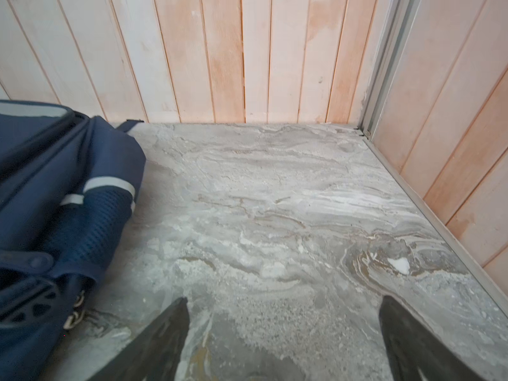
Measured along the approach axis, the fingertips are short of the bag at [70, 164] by 12.1 centimetres.
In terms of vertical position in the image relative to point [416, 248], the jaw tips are further down.
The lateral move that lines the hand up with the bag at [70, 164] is 19.0 centimetres to the left.
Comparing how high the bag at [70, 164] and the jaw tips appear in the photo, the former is higher.
